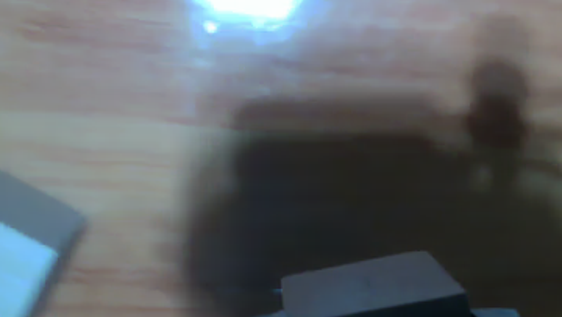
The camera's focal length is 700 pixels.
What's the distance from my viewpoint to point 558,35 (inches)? 14.0 in
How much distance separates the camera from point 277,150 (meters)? 0.362 m
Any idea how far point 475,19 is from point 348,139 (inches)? 3.3 in
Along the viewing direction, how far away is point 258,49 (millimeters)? 353 mm
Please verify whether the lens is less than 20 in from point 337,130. yep
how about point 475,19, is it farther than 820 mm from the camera nope
